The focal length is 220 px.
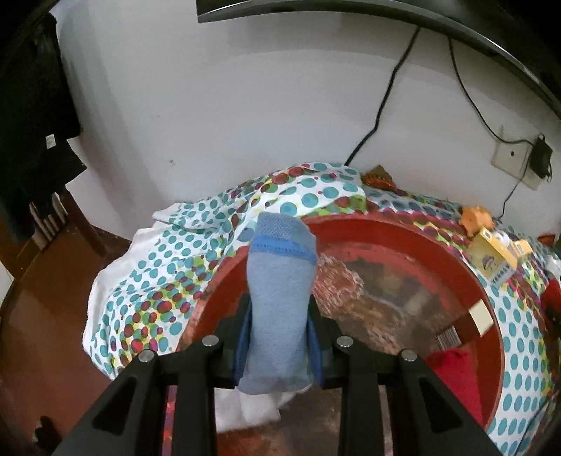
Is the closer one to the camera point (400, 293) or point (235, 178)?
point (400, 293)

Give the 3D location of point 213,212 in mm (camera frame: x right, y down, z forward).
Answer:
(-143, -67, 471)

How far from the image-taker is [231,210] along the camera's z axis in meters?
0.433

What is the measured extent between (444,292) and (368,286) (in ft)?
0.364

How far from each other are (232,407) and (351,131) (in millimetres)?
409

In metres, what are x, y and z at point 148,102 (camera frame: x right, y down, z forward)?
(-0.327, -0.355, 0.392)

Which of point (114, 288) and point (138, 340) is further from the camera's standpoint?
point (114, 288)

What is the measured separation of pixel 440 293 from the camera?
0.209 metres

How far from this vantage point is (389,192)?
13.88 inches

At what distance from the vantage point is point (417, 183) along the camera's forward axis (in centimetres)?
34.4

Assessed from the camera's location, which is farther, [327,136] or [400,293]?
[327,136]

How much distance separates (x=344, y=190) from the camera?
31.6cm

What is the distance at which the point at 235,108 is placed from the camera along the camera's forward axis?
0.362 metres

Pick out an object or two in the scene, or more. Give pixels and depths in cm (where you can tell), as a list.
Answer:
- dotted tablecloth [151, 292]: 35.6 cm
- big red basin [476, 285]
- light blue sock [279, 298]: 8.9 cm
- barcode [449, 338]: 15.7 cm
- yellow carton [494, 256]

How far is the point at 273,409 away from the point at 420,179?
42.4 cm

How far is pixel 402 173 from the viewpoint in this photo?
34.4 centimetres

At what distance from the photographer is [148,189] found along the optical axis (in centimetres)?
64.0

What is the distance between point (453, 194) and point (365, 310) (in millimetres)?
331
